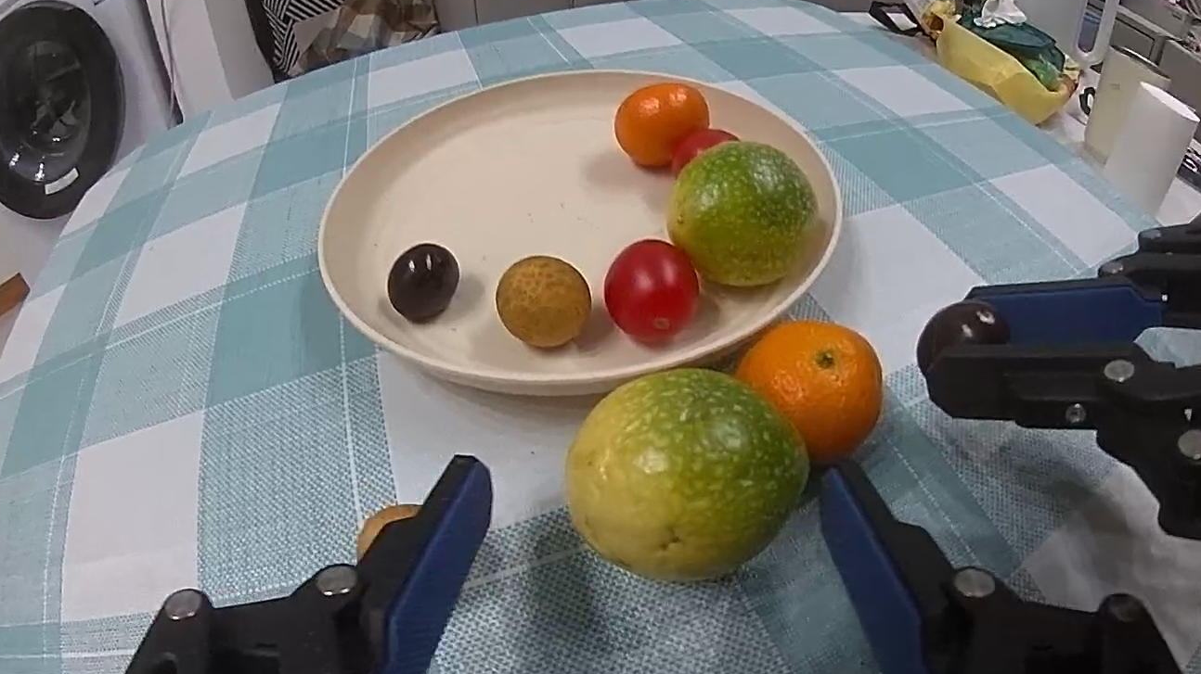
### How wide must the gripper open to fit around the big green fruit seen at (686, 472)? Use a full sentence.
A gripper closing on the big green fruit seen at (686, 472) needs an opening of about 53 mm.

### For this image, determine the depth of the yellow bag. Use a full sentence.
Relative to the camera, the yellow bag sits at a depth of 607 mm.

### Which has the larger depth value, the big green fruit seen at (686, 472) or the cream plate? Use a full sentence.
Of the pair the big green fruit seen at (686, 472) and the cream plate, the one farther out is the cream plate.

